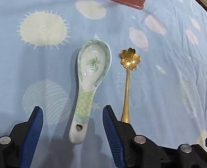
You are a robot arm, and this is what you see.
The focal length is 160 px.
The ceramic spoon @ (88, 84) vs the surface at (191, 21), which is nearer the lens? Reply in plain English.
The ceramic spoon @ (88, 84), by the look of it.
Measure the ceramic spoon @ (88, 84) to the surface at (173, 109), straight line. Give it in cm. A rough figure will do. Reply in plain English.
Roughly 12 centimetres in a straight line.
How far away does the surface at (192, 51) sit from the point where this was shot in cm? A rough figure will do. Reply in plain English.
Close to 28 centimetres.
